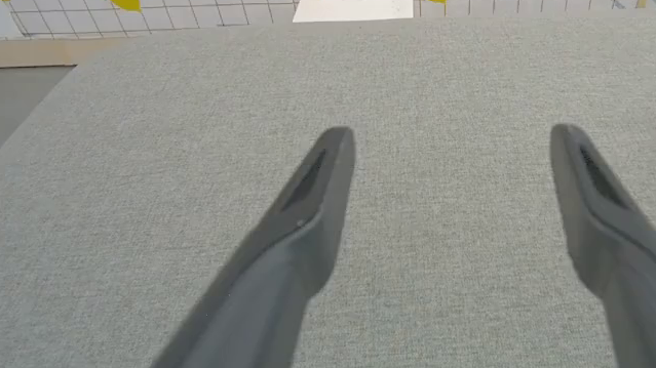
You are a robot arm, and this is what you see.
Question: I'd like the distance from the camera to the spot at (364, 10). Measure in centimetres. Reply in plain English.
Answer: It's roughly 89.2 cm from the lens.

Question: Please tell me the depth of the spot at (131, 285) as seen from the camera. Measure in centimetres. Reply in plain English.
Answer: 28.9 cm from the camera.

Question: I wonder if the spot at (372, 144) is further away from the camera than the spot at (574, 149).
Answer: yes

